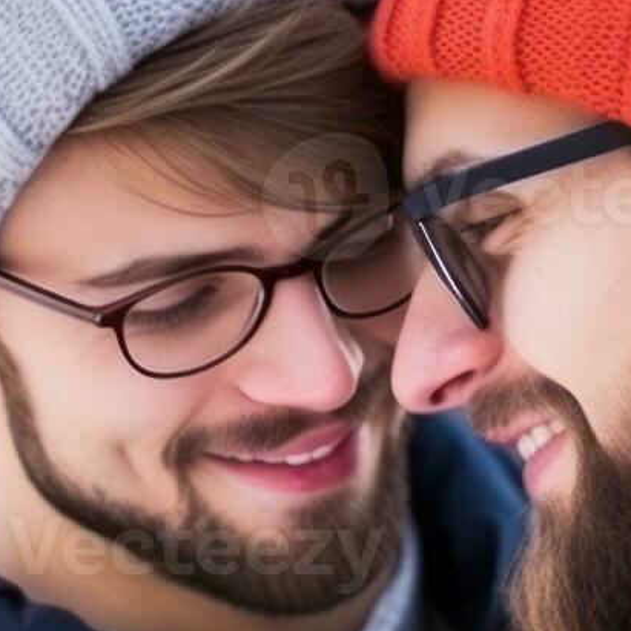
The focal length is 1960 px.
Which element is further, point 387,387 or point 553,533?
point 387,387

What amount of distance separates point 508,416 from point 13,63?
784 mm

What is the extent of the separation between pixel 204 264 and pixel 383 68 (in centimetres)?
37

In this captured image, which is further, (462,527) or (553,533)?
(462,527)

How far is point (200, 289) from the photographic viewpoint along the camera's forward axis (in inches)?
105

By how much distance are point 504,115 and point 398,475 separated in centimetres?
72

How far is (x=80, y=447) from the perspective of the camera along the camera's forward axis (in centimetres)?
272

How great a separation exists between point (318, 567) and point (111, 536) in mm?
288

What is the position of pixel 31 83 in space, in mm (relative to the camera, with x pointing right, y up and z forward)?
(-365, 299, 2547)

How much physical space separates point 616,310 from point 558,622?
0.38 meters

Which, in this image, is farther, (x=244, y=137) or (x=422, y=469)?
(x=422, y=469)

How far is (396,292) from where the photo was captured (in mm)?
2748

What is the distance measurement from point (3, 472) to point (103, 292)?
15.0 inches

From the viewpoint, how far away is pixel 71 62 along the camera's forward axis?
8.30ft

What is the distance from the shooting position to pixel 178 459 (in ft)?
8.90

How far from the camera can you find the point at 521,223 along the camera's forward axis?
2397 millimetres

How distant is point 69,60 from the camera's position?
253 cm

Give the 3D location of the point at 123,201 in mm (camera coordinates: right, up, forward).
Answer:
(-254, 151, 2619)

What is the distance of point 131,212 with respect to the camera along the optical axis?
2.62 m

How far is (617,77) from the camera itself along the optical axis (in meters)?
2.20

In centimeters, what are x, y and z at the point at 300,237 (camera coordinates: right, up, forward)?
(-2, 11, 265)
